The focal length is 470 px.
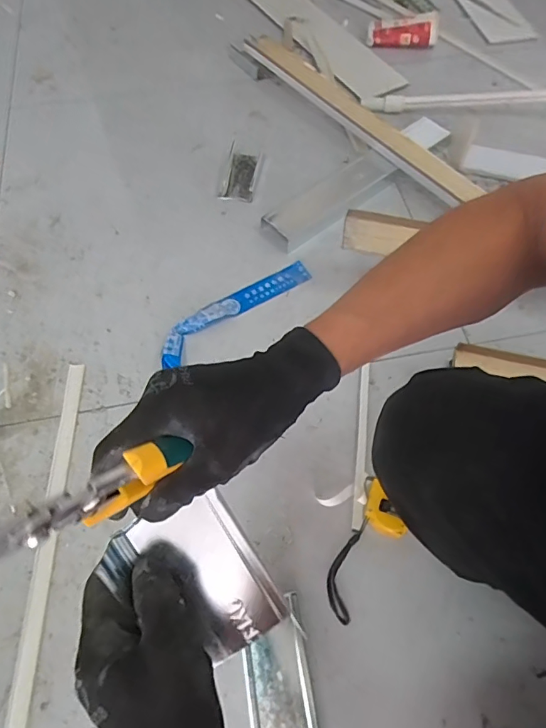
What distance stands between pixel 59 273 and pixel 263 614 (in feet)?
2.231

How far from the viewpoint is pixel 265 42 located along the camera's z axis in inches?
38.18

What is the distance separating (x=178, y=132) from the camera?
95.5cm

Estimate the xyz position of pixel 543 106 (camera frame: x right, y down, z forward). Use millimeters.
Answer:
(540, -515, 938)

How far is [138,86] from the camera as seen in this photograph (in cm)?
98.1

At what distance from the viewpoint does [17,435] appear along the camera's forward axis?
2.226ft

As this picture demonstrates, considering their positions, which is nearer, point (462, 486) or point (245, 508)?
point (462, 486)

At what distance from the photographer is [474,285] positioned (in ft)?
1.012

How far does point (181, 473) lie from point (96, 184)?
78.3 cm

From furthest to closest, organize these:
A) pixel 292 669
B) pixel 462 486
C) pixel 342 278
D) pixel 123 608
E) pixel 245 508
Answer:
pixel 342 278, pixel 245 508, pixel 292 669, pixel 462 486, pixel 123 608

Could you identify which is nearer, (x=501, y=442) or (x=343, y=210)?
(x=501, y=442)

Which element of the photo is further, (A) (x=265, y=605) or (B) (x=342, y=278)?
(B) (x=342, y=278)

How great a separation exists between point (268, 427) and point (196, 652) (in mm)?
130

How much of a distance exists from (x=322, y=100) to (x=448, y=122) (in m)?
0.276

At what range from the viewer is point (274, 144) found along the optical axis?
95.1 cm

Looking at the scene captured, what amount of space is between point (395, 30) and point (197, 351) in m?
0.860

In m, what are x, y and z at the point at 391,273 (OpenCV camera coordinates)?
(0.078, -0.059, 0.308)

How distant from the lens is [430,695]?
1.808 feet

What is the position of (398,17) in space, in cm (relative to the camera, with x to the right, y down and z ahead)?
(28.2, -77.9, 105.7)

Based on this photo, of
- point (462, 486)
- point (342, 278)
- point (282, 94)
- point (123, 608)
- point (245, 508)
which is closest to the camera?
point (123, 608)

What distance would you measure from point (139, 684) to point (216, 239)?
2.393 feet

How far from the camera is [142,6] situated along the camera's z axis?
3.504ft

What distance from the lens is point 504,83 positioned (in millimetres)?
1013
